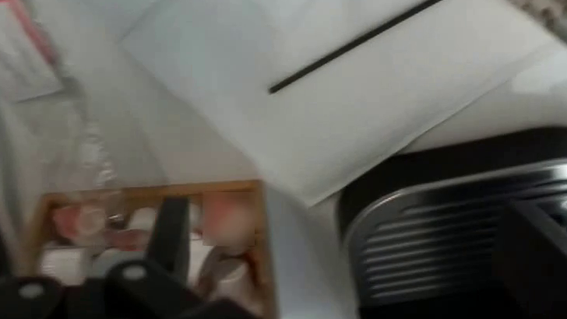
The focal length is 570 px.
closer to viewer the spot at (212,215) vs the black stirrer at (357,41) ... black stirrer at (357,41)
